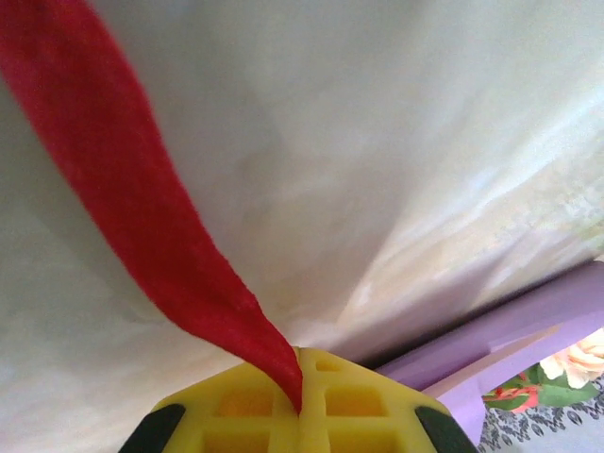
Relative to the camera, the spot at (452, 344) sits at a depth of 0.18 meters.
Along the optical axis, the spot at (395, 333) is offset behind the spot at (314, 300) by 0.06 meters.
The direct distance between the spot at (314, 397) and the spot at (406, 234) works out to 0.04 meters.
